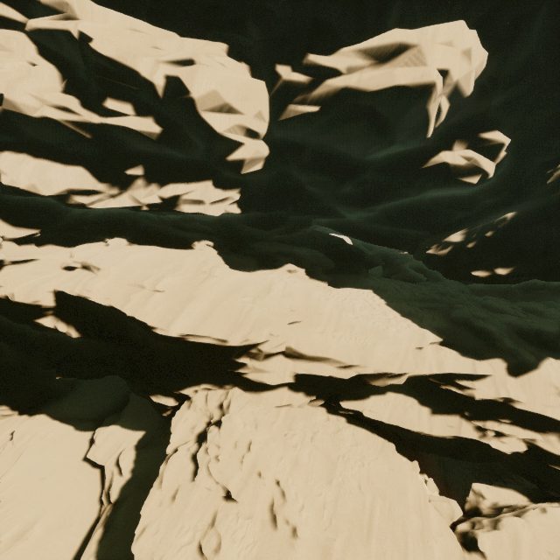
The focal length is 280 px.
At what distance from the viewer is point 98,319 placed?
11.7 m

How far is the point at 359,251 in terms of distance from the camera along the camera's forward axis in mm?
20594

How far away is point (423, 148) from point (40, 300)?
16.4 m

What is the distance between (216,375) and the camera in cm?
1246

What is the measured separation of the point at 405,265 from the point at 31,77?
4738cm

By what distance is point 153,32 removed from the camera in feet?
32.3

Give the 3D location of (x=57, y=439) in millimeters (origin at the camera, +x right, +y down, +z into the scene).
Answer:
(-12122, 8693, 15242)

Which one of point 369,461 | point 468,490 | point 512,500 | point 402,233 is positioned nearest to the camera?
point 369,461

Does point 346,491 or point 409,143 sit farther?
point 409,143

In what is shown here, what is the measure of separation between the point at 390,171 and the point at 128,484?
1827 centimetres

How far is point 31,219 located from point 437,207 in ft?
63.3

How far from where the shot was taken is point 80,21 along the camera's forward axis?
888 cm

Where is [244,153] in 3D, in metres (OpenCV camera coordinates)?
(-1.45, -5.17, 11.45)

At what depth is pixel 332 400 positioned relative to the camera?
482 inches

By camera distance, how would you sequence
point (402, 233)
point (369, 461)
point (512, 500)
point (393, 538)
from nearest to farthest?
point (393, 538) < point (369, 461) < point (512, 500) < point (402, 233)

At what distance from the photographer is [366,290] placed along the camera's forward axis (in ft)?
55.7

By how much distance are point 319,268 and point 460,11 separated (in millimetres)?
12002

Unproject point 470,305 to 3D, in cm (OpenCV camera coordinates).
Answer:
(1057, 143, 1555)

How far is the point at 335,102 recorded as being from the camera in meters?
10.4

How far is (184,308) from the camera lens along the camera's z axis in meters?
10.7

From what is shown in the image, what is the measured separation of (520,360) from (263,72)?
15.7 meters

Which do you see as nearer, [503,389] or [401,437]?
[503,389]

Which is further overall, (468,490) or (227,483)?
(468,490)
